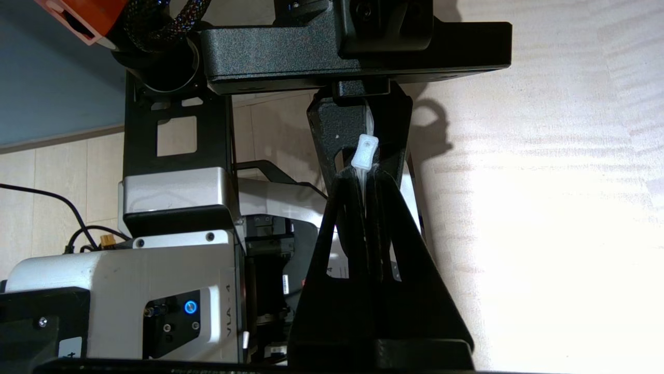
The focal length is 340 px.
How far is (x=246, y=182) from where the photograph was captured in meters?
0.863

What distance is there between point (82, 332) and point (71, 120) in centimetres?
131.2

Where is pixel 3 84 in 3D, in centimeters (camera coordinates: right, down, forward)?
(-95.1, -28.9, 94.2)

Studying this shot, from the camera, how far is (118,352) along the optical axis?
224 millimetres

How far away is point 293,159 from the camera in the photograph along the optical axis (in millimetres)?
1167

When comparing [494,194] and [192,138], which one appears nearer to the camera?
[494,194]

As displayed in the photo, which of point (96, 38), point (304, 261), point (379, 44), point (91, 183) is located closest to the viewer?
point (379, 44)

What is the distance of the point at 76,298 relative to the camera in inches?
7.86

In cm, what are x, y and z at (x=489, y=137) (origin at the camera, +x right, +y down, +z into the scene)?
(11.2, -3.6, 24.4)

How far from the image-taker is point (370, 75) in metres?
0.148

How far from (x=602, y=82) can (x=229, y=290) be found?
437mm

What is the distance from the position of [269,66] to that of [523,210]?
7.57 inches

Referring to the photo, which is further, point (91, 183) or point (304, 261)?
point (91, 183)

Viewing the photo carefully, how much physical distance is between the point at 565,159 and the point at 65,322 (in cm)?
33.5

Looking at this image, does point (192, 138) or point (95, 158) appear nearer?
point (192, 138)

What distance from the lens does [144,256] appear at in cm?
26.6

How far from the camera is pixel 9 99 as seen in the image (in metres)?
1.014

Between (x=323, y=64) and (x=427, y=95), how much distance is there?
146 mm

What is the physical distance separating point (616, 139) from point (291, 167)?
99.8 centimetres

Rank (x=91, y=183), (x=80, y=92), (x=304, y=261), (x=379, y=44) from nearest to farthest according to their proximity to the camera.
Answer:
(x=379, y=44) → (x=304, y=261) → (x=80, y=92) → (x=91, y=183)

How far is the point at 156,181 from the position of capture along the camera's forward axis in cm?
47.4

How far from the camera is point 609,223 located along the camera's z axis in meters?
0.216

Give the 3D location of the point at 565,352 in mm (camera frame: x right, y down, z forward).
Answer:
(140, 102, 202)
